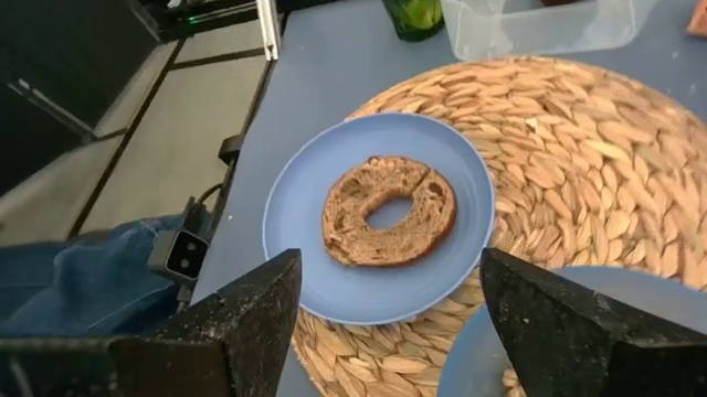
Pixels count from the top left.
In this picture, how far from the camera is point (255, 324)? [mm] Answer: 71
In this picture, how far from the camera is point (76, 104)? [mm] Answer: 2034
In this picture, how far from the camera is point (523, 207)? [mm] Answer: 288
